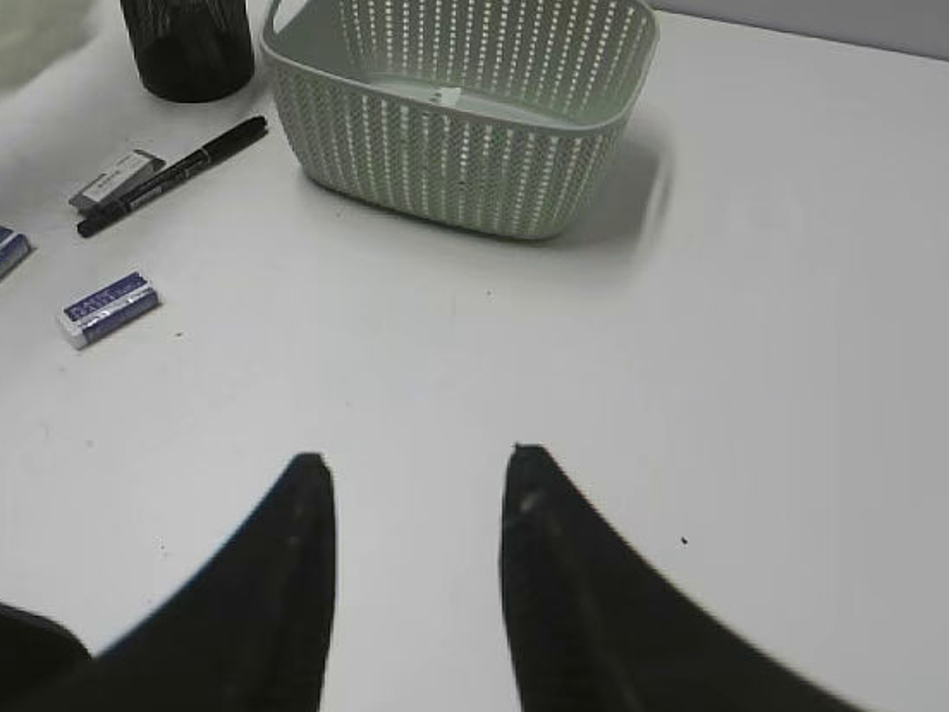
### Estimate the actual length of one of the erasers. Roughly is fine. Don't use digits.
five centimetres

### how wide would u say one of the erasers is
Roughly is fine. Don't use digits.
two centimetres

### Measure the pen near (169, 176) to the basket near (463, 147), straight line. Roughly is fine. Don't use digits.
nineteen centimetres

